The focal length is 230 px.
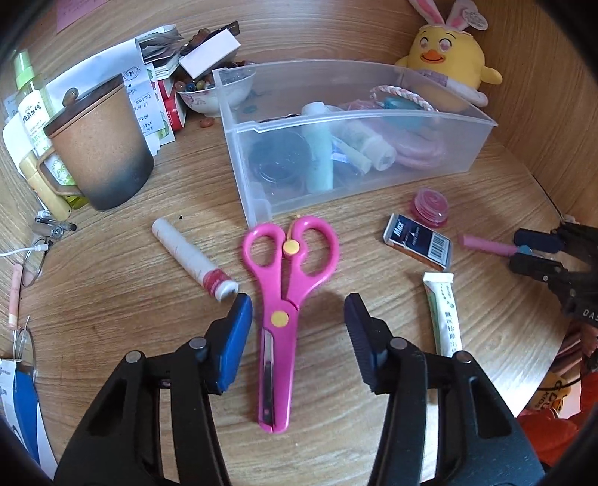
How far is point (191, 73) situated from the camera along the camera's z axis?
196 millimetres

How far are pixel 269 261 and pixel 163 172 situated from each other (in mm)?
157

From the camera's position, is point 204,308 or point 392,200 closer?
point 204,308

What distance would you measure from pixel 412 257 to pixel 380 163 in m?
0.070

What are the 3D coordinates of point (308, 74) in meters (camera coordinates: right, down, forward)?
(0.011, -0.190, 0.211)

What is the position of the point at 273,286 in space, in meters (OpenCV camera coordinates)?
(-0.014, 0.026, 0.128)

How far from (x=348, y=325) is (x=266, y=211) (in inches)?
3.52

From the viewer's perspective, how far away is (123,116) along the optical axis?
5.15 inches

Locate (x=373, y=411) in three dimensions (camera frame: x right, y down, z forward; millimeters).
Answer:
(39, 89, 91)

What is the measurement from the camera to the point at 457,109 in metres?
0.185

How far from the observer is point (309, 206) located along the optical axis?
0.169 m

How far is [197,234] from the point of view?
15.5 centimetres

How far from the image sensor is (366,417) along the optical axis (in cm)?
8.9

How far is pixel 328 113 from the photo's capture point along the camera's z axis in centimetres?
10.5

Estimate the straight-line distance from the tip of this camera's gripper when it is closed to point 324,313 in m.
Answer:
0.017

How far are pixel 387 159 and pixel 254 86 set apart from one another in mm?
167

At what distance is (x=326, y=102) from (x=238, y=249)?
22.0 centimetres

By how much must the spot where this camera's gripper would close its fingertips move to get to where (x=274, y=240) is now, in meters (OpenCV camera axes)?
(-0.016, -0.036, 0.020)

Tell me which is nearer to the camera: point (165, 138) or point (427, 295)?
point (427, 295)

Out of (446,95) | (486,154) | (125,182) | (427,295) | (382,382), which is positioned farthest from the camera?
(486,154)

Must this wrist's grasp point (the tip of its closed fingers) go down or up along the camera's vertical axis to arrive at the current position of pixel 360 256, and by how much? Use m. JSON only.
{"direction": "up", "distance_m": 0.025}

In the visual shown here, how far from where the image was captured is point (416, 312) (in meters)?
0.122

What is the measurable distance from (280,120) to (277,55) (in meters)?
0.293

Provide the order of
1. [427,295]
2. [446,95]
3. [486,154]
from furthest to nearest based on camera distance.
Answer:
[486,154] > [446,95] > [427,295]

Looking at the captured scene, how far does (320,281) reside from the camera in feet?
0.433

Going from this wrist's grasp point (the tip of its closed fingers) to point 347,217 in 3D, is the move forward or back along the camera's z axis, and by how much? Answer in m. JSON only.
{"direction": "forward", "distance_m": 0.033}

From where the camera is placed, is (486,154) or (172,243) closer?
(172,243)
